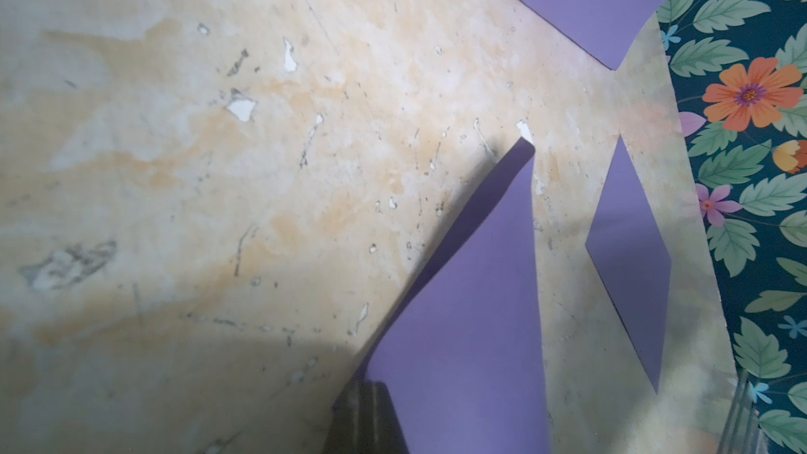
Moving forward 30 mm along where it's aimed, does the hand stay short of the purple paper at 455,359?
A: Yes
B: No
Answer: B: No
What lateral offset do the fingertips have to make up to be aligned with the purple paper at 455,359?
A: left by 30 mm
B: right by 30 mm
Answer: B: right by 30 mm
